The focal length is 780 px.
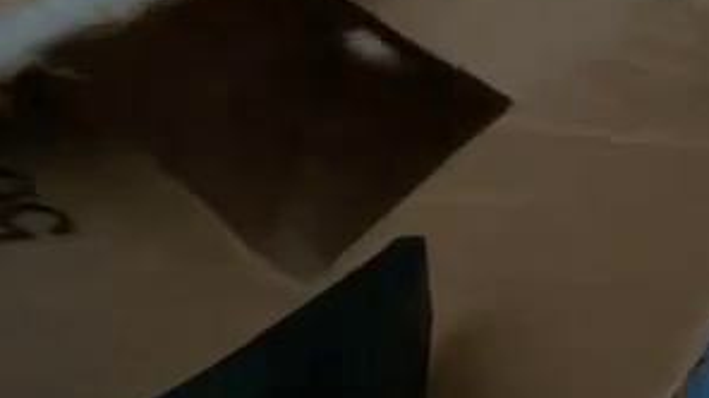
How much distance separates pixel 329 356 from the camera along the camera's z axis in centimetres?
7.3

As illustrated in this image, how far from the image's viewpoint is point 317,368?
2.82 inches

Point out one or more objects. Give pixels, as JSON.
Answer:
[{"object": "box", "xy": [556, 236]}]

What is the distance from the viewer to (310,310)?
0.08 meters

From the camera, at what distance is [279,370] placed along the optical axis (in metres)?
0.07

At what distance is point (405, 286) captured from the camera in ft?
0.29
